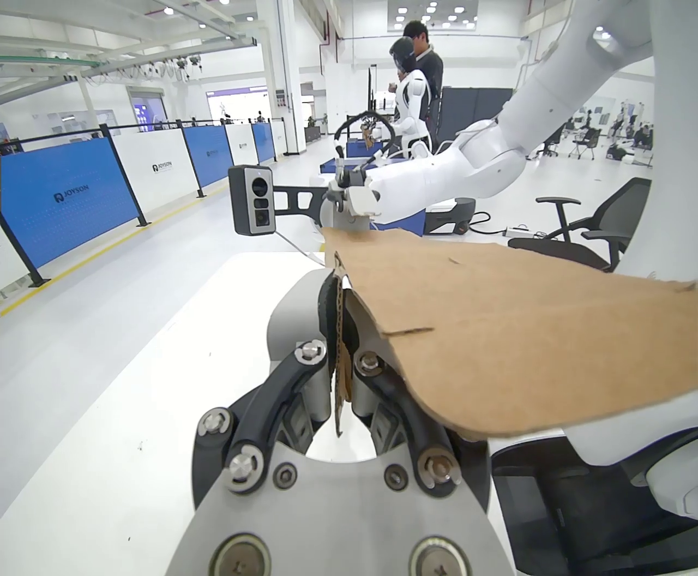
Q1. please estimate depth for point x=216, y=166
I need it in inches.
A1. 177.3 inches

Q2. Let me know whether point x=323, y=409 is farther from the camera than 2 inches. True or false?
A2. True

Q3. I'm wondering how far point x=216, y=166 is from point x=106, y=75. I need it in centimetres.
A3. 297.6 centimetres

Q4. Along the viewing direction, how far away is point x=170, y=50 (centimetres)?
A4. 508.8 centimetres

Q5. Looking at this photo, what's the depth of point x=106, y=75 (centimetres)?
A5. 446.9 centimetres

